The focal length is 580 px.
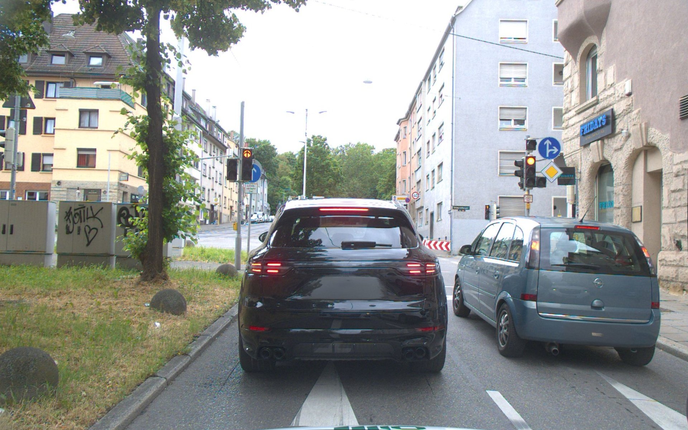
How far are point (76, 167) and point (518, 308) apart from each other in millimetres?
46519

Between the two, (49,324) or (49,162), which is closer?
(49,324)

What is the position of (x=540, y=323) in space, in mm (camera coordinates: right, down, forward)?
(2037, 1138, 6160)

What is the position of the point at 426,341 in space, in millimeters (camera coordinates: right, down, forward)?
(662, 1062, 4947)

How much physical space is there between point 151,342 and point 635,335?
5.15 meters

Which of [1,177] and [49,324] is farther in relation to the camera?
[1,177]

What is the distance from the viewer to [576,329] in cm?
611

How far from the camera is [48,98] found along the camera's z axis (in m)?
50.1

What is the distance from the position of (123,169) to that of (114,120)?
12.2ft

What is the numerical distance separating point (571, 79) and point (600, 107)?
2.34 m

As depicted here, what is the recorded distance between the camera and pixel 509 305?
672 cm

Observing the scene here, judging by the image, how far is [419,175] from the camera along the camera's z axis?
51982mm

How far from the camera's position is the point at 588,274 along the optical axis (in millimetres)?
6168

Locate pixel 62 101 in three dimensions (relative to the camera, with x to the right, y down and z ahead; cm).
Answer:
(-2300, -839, 4641)

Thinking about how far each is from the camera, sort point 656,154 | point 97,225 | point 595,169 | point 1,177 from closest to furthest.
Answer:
point 97,225
point 656,154
point 595,169
point 1,177

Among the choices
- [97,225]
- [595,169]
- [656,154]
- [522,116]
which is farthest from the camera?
[522,116]

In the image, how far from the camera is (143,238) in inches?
392

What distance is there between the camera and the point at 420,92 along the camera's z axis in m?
53.4

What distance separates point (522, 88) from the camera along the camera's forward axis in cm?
3654

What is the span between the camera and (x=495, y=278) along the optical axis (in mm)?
7335

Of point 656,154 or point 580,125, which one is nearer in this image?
point 656,154

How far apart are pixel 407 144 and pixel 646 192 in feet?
169

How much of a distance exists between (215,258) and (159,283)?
8.11m
